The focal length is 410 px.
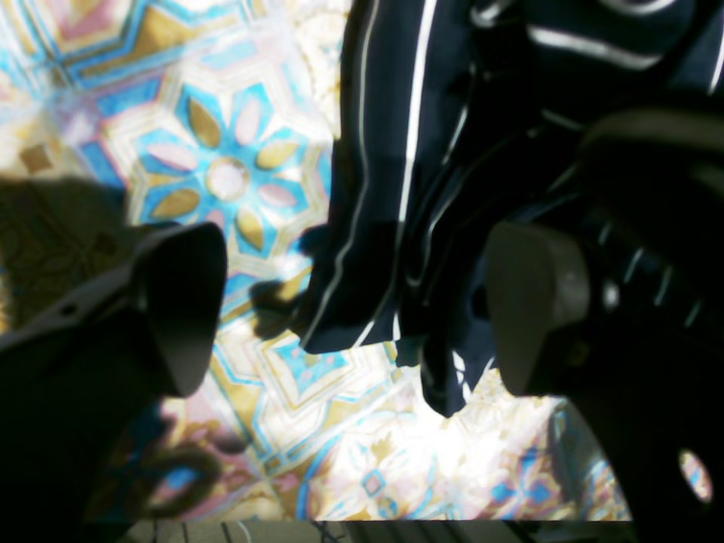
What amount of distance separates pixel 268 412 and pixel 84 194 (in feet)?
0.381

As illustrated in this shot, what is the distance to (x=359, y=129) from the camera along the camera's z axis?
0.565 ft

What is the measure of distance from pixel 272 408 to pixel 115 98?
0.457ft

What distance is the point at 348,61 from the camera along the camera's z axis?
17.2 centimetres

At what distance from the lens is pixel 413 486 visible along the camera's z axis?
0.780 ft

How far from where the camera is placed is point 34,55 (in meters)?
0.132

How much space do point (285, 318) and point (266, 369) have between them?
25mm

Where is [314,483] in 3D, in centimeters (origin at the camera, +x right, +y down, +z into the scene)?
(-2.4, 10.8, 20.8)

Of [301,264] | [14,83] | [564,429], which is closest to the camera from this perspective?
[14,83]

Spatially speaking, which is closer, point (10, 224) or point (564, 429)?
point (10, 224)

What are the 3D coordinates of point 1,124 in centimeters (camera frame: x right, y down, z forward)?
(-11.5, -4.7, 13.2)

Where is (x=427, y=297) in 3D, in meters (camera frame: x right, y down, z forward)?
(0.030, 0.012, 0.185)

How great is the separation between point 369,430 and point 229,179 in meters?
0.143

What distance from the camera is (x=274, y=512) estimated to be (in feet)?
0.662

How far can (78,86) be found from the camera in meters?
0.138

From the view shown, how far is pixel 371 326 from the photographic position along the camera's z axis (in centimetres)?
19.2

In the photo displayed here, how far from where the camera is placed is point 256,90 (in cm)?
16.1

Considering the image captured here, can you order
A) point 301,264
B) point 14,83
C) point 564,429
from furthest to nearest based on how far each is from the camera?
point 564,429
point 301,264
point 14,83

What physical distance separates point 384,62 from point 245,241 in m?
0.088

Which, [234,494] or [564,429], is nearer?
[234,494]

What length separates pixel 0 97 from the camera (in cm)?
13.1

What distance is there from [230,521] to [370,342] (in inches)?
4.21

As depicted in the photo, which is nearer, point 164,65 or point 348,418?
point 164,65
